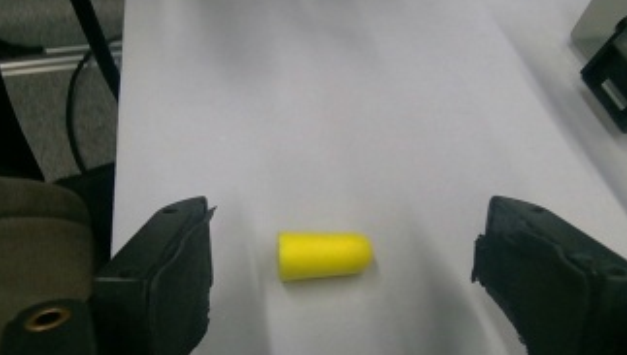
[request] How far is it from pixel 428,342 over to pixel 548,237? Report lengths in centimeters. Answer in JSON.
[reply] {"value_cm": 4.4}
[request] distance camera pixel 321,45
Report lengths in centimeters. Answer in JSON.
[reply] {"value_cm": 16.4}
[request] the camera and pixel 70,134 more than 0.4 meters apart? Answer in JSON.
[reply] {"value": true}
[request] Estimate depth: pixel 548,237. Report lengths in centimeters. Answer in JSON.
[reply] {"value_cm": 7.3}
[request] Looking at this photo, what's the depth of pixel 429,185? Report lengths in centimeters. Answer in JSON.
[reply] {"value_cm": 12.9}
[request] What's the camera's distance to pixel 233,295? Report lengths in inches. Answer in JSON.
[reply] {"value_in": 4.3}
